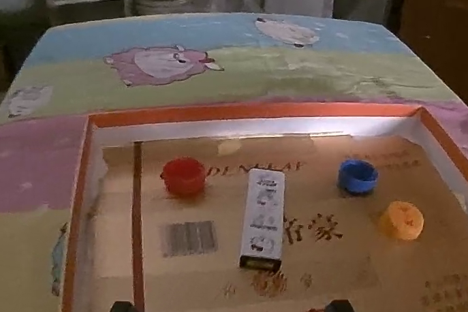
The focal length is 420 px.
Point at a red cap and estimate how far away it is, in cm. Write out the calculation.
Pixel: (183, 176)
Endpoints: (161, 178), (206, 178)
Apparent size = 206 - 161 = 45 px
Real size ≈ 3.2 cm
Depth = focal length · real size / apparent size = 420 · 3.2 / 45 = 29.9 cm
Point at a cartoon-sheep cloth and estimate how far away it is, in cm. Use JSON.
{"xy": [170, 65], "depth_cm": 45.0}
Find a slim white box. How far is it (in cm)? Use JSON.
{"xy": [261, 228], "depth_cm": 25.9}
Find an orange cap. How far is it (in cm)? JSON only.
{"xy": [401, 221], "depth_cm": 27.3}
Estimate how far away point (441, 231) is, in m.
0.28
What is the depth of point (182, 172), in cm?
29.5
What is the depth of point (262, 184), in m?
0.28
